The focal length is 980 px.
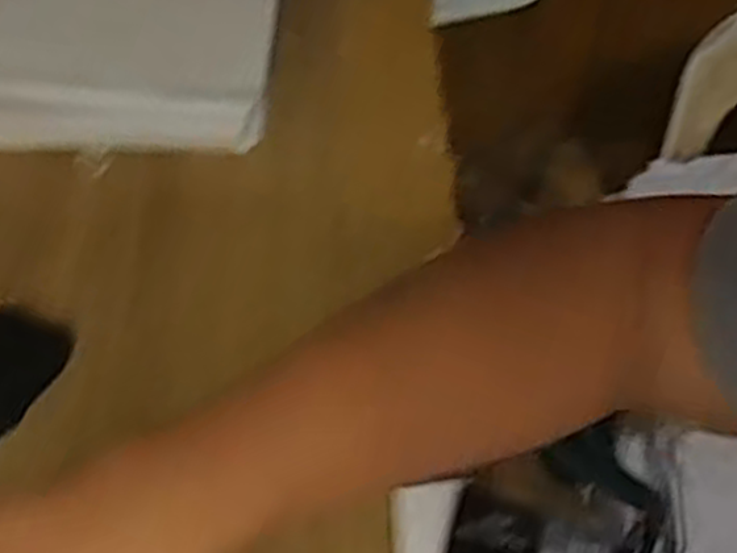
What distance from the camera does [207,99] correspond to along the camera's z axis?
0.630 m

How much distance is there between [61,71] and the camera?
639 millimetres

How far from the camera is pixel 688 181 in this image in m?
0.954

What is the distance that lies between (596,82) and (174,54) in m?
0.649

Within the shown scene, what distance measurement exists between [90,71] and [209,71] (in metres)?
0.080

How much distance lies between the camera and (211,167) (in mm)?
624

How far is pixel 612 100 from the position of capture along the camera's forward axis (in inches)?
46.67

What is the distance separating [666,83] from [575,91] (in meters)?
0.101

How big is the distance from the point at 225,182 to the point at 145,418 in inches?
6.66

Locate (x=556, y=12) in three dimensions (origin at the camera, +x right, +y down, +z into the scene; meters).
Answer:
(0.201, -0.287, 1.084)

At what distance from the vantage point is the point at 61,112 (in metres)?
0.632

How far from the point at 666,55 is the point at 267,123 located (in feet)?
2.142

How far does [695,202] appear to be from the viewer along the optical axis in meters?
0.325

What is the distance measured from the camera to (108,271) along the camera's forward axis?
602 millimetres

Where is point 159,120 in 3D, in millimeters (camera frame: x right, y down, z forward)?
(-138, -102, 632)

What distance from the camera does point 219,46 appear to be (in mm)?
666

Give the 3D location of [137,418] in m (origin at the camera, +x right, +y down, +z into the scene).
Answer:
(-0.126, 0.077, 0.519)

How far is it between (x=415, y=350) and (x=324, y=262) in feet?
1.010
